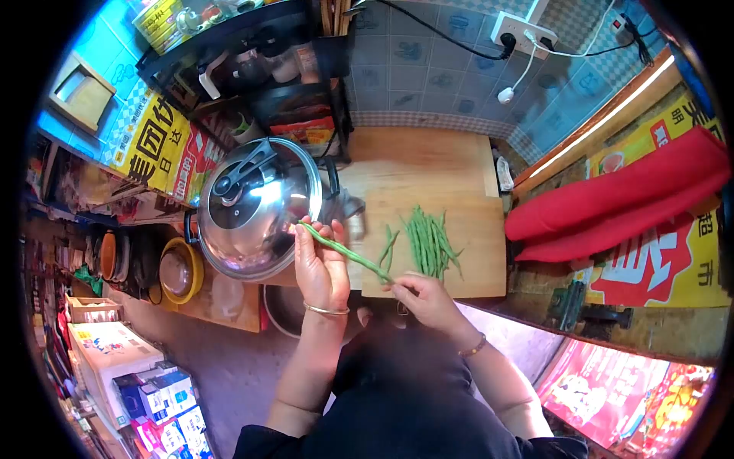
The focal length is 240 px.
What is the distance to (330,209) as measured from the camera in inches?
26.67

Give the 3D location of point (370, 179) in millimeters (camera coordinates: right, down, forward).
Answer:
(-32, -189, 733)

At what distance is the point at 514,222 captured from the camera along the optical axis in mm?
608

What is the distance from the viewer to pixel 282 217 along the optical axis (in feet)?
1.598

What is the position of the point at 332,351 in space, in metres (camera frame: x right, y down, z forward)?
(-0.067, 0.157, 0.298)

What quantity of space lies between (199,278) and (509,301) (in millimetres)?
1274

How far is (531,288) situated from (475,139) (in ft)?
1.830

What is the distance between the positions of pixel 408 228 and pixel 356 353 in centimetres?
36.8

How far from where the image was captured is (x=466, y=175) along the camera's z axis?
2.408 feet

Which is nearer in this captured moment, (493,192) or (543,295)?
(543,295)

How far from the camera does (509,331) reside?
1289mm

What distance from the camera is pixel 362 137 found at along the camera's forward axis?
2.499ft

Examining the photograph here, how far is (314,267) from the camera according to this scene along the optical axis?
0.932 ft

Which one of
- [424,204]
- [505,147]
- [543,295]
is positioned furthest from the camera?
[505,147]

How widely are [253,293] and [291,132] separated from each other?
665 millimetres

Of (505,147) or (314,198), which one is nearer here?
(314,198)

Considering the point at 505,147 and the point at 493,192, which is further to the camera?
the point at 505,147

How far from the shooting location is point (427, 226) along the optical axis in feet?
2.111

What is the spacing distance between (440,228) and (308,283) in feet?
1.511

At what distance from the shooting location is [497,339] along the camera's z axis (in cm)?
132.3

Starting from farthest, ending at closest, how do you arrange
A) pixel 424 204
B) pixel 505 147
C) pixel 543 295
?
pixel 505 147 → pixel 424 204 → pixel 543 295

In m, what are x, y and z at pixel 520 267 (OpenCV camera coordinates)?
(0.474, 0.095, 0.694)

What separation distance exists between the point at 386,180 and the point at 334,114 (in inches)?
11.56
